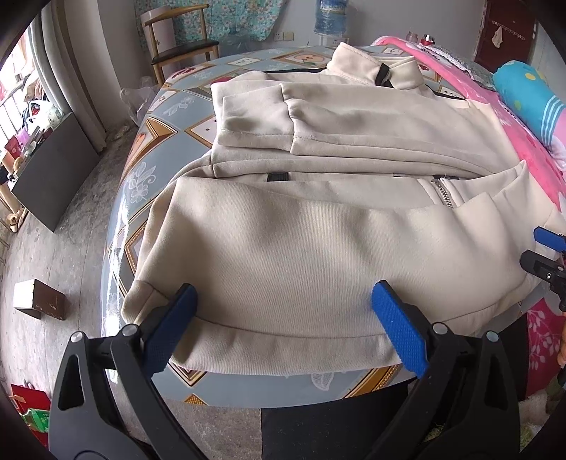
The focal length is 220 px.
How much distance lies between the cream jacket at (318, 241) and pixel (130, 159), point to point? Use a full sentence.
The straight-line distance between the cream jacket at (318, 241) and pixel (130, 159) is 25 centimetres.
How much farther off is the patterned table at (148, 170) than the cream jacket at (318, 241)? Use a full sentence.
The front-to-back separation from the cream jacket at (318, 241) back to the patterned table at (148, 170) is 6 centimetres.
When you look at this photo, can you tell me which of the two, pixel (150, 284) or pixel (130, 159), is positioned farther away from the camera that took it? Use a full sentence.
Between pixel (150, 284) and pixel (130, 159), the one lying at greater depth is pixel (130, 159).
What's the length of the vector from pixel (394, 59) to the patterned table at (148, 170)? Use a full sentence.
Measured point to point, pixel (394, 59) and the patterned table at (148, 170) are 44 centimetres apart.
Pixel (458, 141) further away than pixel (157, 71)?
nope
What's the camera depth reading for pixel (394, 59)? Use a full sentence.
From where the picture was taken, pixel (394, 59) is about 28 centimetres away.
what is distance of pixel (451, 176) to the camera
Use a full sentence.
The scene depth at pixel (451, 176) is 17 centimetres.
